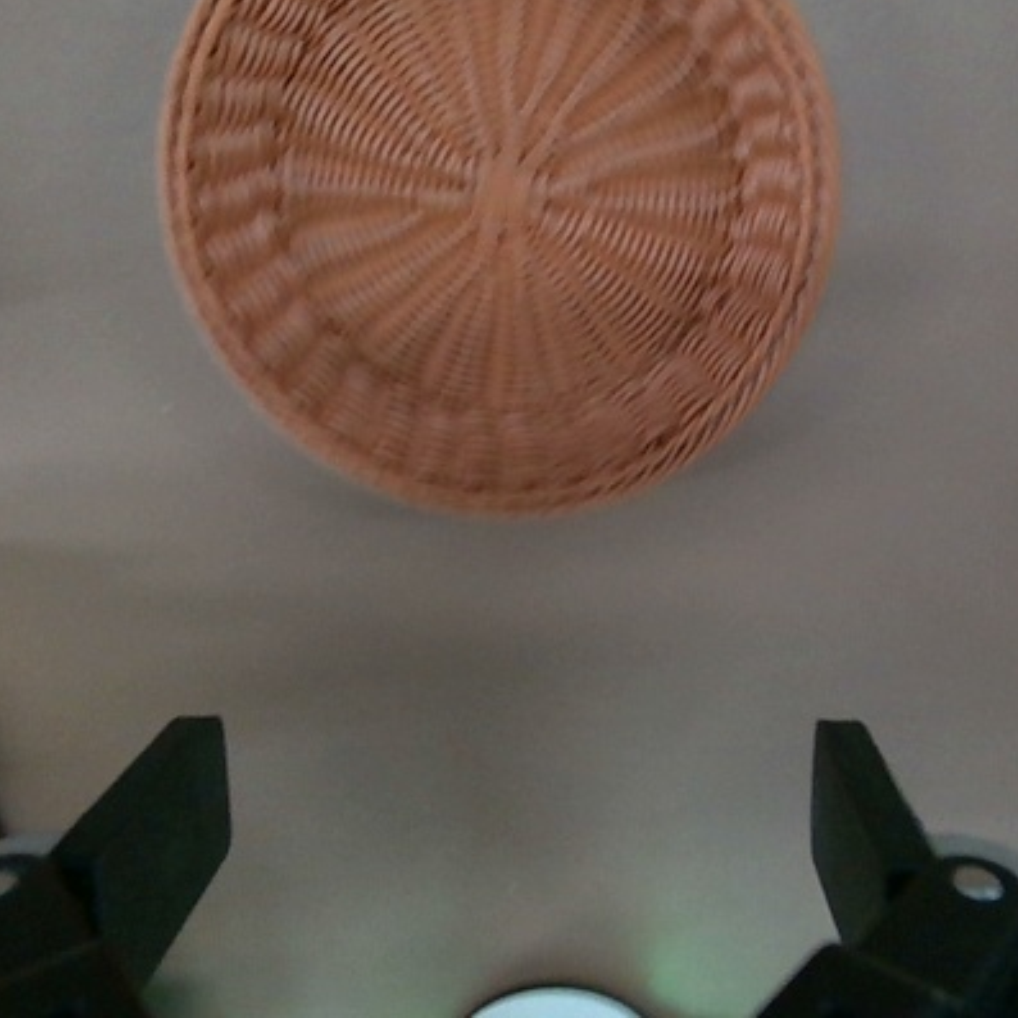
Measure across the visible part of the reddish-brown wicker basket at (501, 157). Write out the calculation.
True size ≈ 28.7 cm
Edge pixels: (162, 167), (837, 167)
Size in pixels = 837 - 162 = 675 px
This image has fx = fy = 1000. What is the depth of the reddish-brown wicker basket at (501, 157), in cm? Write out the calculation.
Depth = focal length × true size / size in pixels = 1000 × 28.7 / 675 = 42.5 cm
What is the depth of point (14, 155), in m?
0.474
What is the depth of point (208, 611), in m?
0.553
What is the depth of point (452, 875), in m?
0.612
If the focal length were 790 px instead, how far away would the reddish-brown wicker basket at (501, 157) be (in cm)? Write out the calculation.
Depth = focal length × true size / size in pixels = 790 × 28.7 / 675 = 33.6 cm
